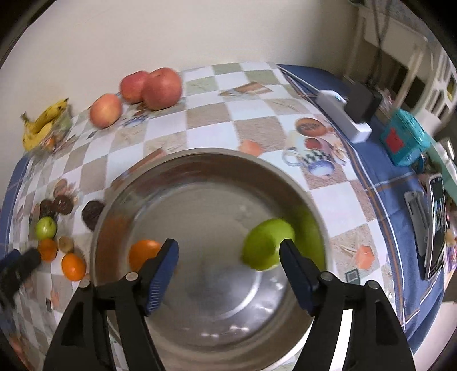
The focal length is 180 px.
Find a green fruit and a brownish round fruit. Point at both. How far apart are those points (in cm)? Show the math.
Green fruit: at (260, 249), depth ≈ 13.7 cm
Brownish round fruit: at (162, 89), depth ≈ 23.6 cm
Offset across the image ≈ 25.7 cm
Depth offset = 23.6 - 13.7 = 9.9 cm
Total distance = √(offset across the image² + depth offset²) = √(25.7² + 9.9²) = 27.5 cm
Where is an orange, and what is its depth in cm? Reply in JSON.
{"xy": [143, 250], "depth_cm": 13.8}
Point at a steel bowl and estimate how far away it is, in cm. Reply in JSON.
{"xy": [224, 314], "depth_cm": 14.0}
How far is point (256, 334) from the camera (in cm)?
12.6
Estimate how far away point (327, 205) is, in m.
0.183
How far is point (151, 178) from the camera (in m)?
0.181
